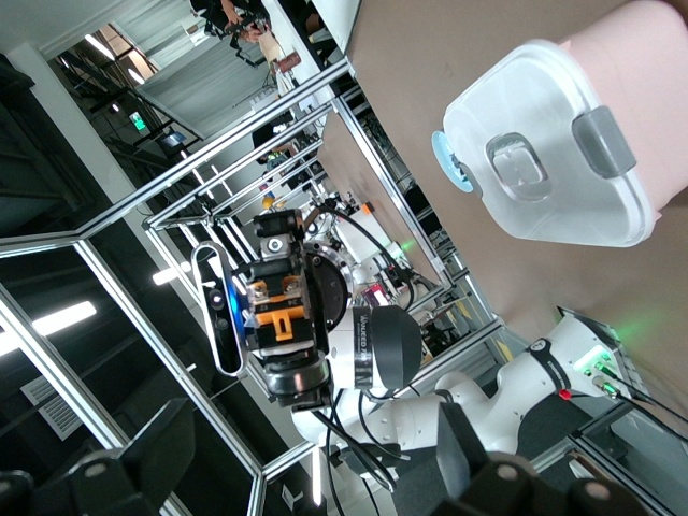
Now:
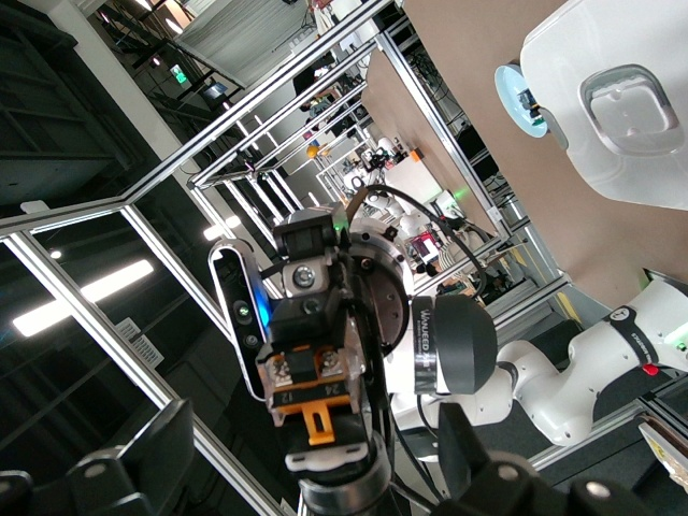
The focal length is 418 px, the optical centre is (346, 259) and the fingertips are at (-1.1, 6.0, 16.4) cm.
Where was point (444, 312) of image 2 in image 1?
[379, 317]
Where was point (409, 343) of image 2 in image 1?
[349, 341]
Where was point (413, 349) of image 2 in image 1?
[353, 347]
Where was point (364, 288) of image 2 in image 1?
[314, 272]
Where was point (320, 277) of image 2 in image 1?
[286, 246]
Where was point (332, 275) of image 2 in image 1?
[293, 248]
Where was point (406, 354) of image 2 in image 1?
[348, 351]
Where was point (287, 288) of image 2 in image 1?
[263, 252]
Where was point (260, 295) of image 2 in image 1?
[231, 288]
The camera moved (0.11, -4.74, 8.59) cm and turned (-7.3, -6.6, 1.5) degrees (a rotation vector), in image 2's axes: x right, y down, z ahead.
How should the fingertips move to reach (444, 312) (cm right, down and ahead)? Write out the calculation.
In image 1: (379, 317)
Lens distortion: small
With the camera's turn undone = (379, 317) rotated by (7.3, 6.6, -1.5) degrees = (428, 262)
Disparity in y = 262 - 312 = -50 px
Pixels from centre = 262 - 259 = 3 px
Depth = (focal length * move down - pixels from centre * move ahead) / disparity = (418 * (-4.74) - 3 * 8.59) / (-50) = (-1981.32 - 25.77) / (-50) = -2007.09 / (-50) = 40.1 cm
Right of the camera = (x - centre x) * depth / focal length = (444 - 346) * 40.1 / 418 = 9.4 cm
Down from the camera = (y - centre y) * depth / focal length = (312 - 259) * 40.1 / 418 = 5.1 cm
Offset = (right, down, depth) - fingertips = (9.4, 5.1, 40.1) - (-1.1, 6.0, 16.4) = (10.5, -0.9, 23.7) cm
Is that point where the fingertips would close? no
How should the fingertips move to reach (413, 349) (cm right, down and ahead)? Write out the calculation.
In image 1: (353, 347)
Lens distortion: small
With the camera's turn undone = (353, 347) rotated by (7.3, 6.6, -1.5) degrees = (403, 292)
Disparity in y = 292 - 349 = -57 px
Pixels from centre = 292 - 259 = 33 px
Depth = (focal length * move down - pixels from centre * move ahead) / disparity = (418 * (-4.74) - 33 * 8.59) / (-57) = (-1981.32 - 283.47) / (-57) = -2264.79 / (-57) = 39.7 cm
Right of the camera = (x - centre x) * depth / focal length = (413 - 346) * 39.7 / 418 = 6.4 cm
Down from the camera = (y - centre y) * depth / focal length = (349 - 259) * 39.7 / 418 = 8.5 cm
Offset = (right, down, depth) - fingertips = (6.4, 8.5, 39.7) - (-1.1, 6.0, 16.4) = (7.5, 2.5, 23.3) cm
Is that point where the fingertips would close? no
